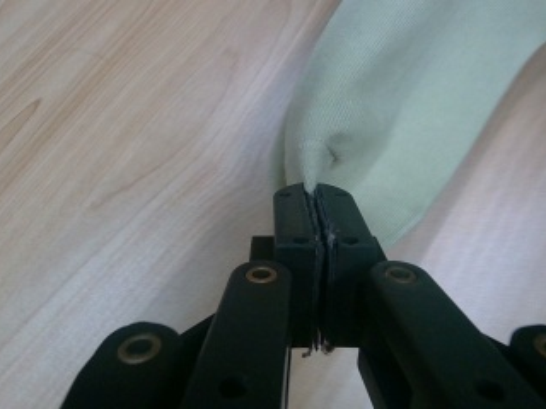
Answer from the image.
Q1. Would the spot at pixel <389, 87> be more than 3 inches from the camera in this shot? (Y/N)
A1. Y

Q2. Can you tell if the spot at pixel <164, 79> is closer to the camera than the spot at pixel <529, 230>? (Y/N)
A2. N

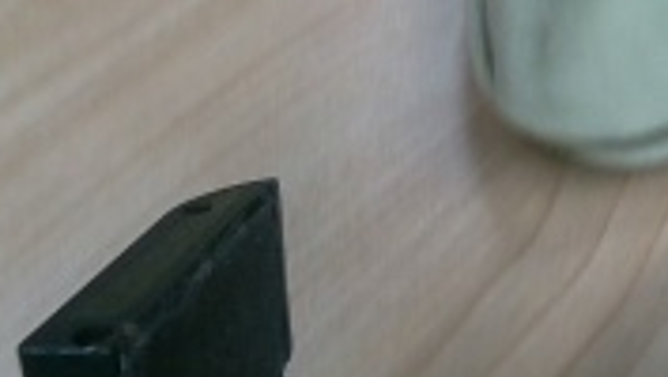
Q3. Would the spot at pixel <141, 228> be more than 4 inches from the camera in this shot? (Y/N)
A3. Y

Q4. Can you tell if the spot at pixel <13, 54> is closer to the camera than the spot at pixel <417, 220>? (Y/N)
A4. N

